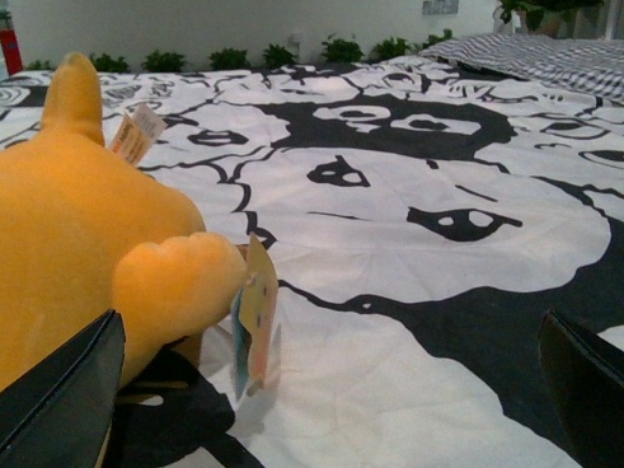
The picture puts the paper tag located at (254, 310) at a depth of 24.6 cm.
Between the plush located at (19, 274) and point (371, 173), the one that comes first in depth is the plush located at (19, 274).
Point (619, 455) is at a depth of 8.4 cm.
